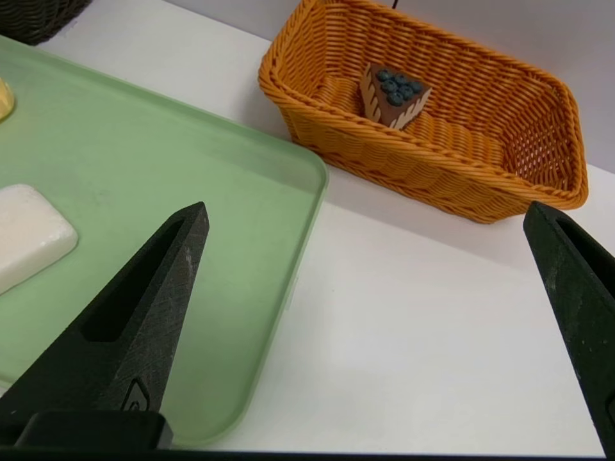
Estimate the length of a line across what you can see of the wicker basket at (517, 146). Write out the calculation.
Physical size ≈ 29.1 cm
Opposite edges: (270, 49), (586, 179)
Size in the image = √((586 - 270)² + (179 - 49)²) = 342 px
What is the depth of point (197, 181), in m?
0.36
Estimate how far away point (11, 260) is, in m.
0.26
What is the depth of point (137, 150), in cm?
36.3
